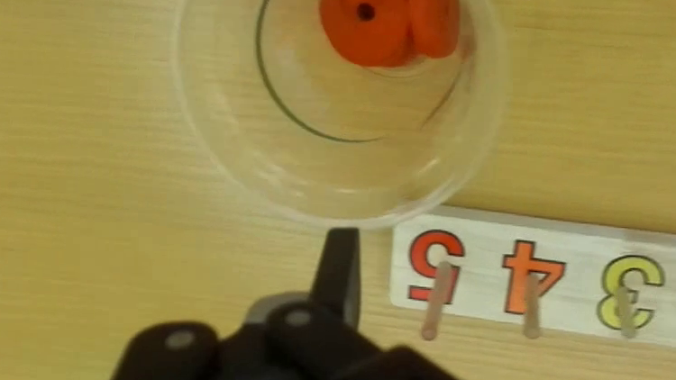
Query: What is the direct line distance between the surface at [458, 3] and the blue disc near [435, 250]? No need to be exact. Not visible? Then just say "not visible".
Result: not visible
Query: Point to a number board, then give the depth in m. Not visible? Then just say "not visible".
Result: [579, 285], 0.30 meters
